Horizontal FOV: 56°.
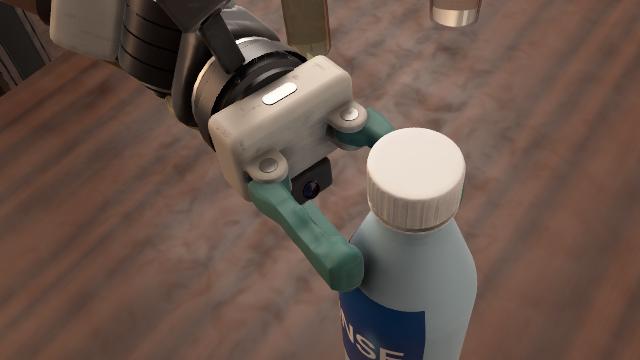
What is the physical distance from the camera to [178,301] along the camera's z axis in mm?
561

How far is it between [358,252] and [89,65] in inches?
26.39

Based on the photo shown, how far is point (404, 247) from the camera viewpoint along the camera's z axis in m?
0.238

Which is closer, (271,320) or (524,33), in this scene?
(271,320)

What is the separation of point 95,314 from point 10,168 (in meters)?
0.243

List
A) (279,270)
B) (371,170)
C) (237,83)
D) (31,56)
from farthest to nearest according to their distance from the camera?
(31,56) > (279,270) > (237,83) > (371,170)

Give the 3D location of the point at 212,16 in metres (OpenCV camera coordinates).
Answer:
(-0.045, -0.068, 0.250)

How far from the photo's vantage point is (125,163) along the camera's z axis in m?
0.682

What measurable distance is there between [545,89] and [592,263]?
9.31 inches

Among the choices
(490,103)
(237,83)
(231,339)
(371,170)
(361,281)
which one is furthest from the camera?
(490,103)

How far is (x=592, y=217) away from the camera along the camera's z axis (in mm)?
580

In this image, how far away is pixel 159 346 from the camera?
1.750 feet

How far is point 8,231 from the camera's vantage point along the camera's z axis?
0.633 metres

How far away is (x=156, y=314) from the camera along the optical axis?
21.82 inches

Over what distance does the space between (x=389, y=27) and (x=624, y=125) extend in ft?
1.036

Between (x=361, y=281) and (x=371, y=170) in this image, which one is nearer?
(x=371, y=170)

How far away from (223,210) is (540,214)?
0.319 m

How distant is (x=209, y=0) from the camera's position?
0.242 metres

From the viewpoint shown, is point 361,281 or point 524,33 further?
point 524,33

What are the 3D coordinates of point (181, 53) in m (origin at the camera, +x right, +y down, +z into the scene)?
(-0.076, -0.069, 0.327)

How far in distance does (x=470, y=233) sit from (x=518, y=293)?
0.074 meters

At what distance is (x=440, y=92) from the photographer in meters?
0.711

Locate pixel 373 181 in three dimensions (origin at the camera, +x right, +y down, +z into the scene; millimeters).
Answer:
(19, 1, 217)
